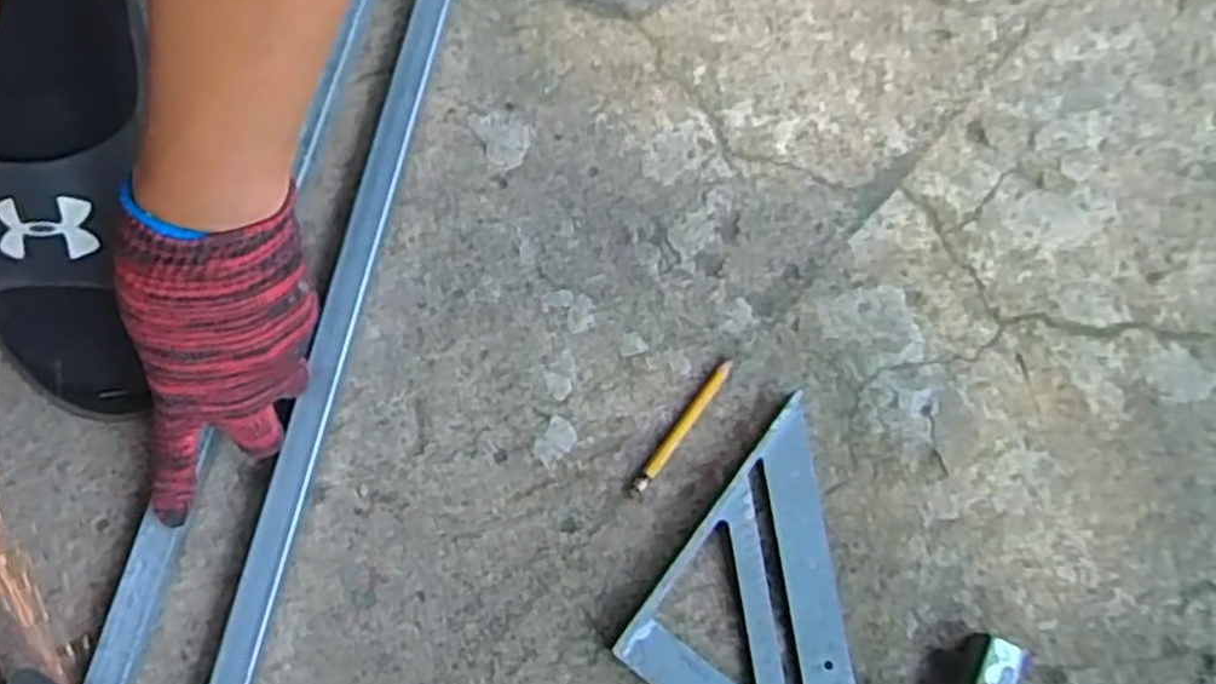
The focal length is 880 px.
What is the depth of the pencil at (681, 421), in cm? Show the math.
Edge pixels: (730, 359), (632, 495)
Physical size across the view: about 9.6 cm
Size in pixels = sqrt((730 - 632)^2 + (495 - 359)^2) = 168 px
Distance = focal length * physical size / size in pixels = 880 * 9.6 / 168 = 50.3 cm
